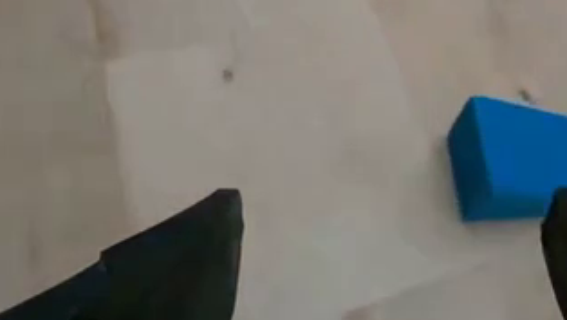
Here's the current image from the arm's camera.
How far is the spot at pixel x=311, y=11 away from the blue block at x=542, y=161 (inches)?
3.7
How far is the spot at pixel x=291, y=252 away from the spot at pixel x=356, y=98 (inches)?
2.2
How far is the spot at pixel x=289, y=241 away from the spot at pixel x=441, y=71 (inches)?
3.1
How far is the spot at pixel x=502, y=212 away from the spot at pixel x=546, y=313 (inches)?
1.2
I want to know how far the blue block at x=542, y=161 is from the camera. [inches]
6.4
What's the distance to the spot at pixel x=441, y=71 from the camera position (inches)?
7.7
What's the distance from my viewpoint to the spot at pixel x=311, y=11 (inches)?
8.1
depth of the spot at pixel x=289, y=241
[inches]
6.8
